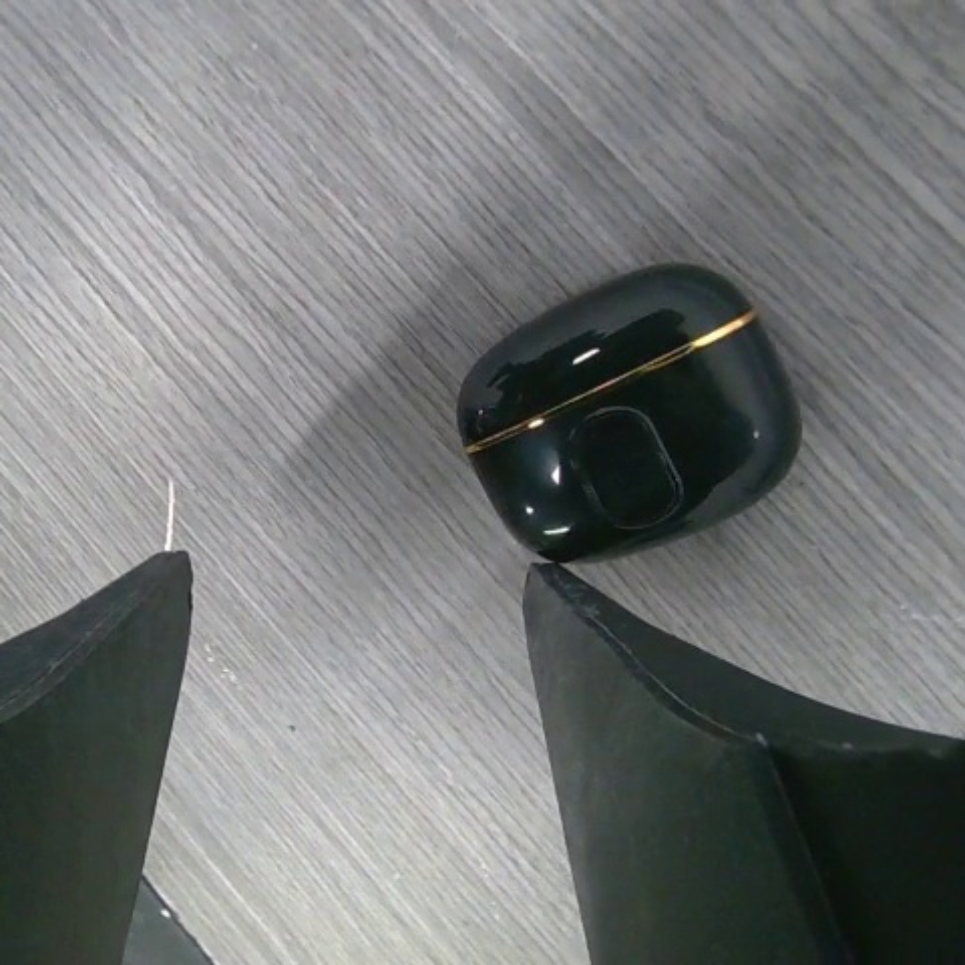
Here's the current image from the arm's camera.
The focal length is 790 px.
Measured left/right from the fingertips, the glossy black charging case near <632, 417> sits 4.4 centimetres right.
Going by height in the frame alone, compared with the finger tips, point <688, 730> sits lower.
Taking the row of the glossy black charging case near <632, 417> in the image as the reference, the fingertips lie below it.
